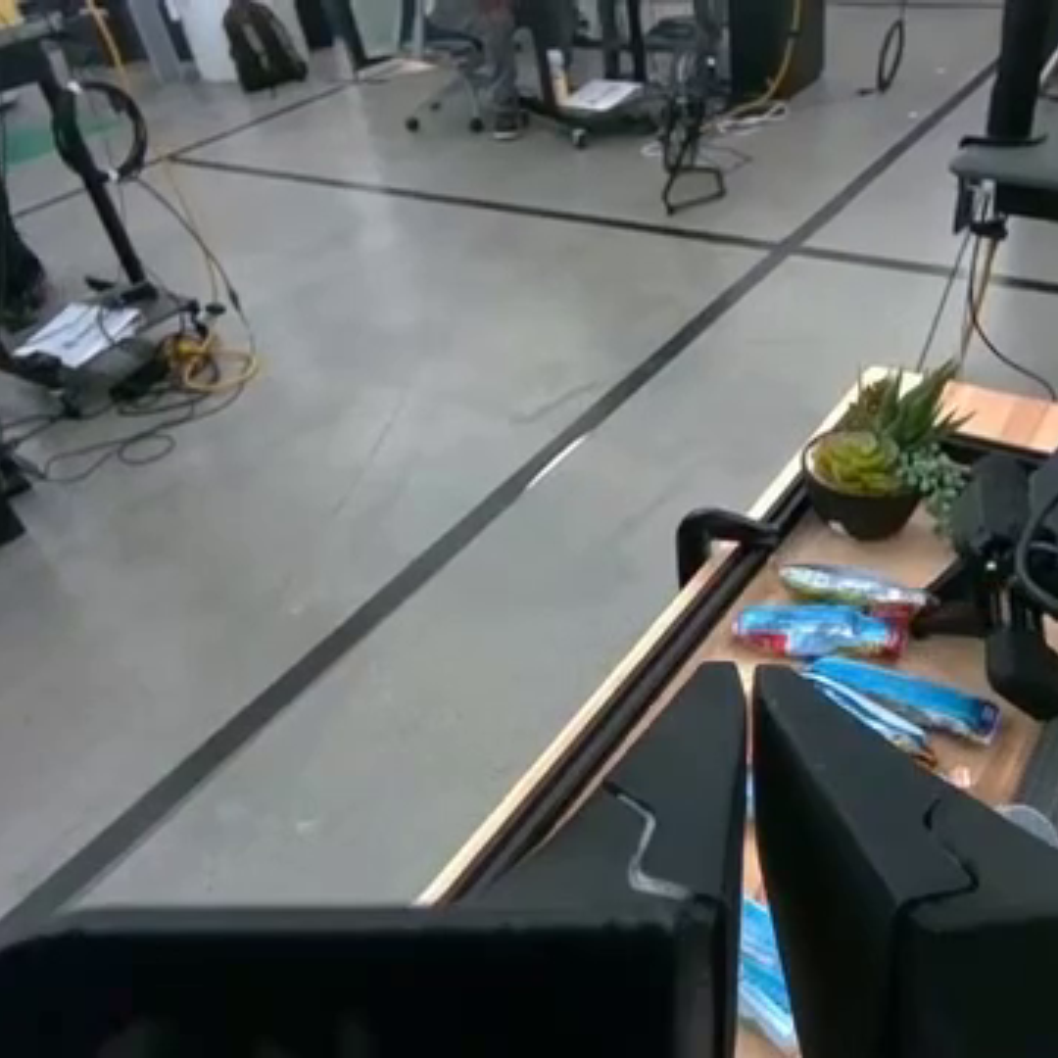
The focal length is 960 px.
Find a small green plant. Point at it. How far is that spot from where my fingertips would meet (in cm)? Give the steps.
Where the fingertips would meet: at (745, 703), depth ≈ 11.0 cm
Small green plant: at (856, 456), depth ≈ 74.0 cm
Ahead = object depth − fingertip depth = 74.0 − 11.0 = 63.0 cm
Right of the fingertips ≈ 14.5 cm
Down from the fingertips ≈ -8.2 cm
Total distance = √(ahead² + right² + down²) = √(63.0² + 14.5² + (-8.2)²) = 65.2 cm
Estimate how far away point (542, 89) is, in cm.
442.6
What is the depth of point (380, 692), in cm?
186.3
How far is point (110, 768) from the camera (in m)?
1.797
